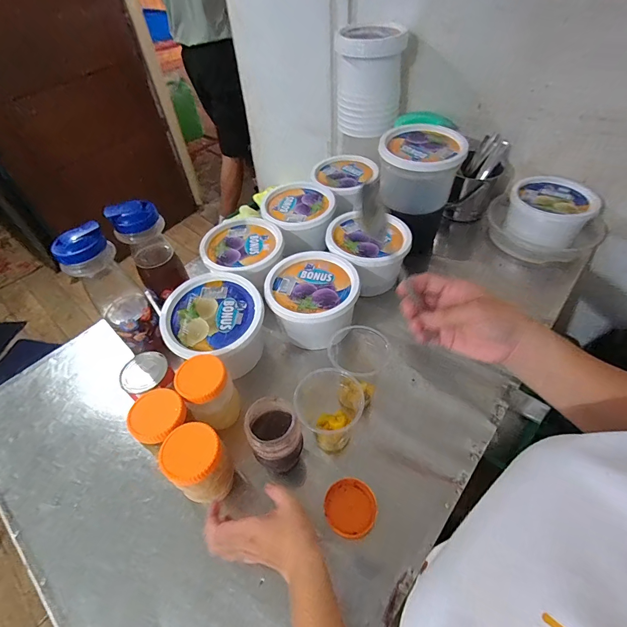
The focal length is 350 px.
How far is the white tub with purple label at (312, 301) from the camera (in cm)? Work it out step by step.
Opposite edges: (311, 251), (311, 350)
Actual size ≈ 19.1 cm
Size in pixels = 350 − 251 = 99 px
Depth = focal length × actual size / size in pixels = 350 × 19.1 / 99 = 67.5 cm
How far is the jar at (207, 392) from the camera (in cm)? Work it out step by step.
Opposite edges: (190, 358), (227, 428)
Actual size ≈ 12.2 cm
Size in pixels = √((227 − 190)² + (428 − 358)²) = 79 px
Depth = focal length × actual size / size in pixels = 350 × 12.2 / 79 = 54.1 cm
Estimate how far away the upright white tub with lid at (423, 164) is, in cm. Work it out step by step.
Opposite edges: (423, 124), (423, 215)
Actual size ≈ 19.8 cm
Size in pixels = 215 − 124 = 91 px
Depth = focal length × actual size / size in pixels = 350 × 19.8 / 91 = 76.2 cm
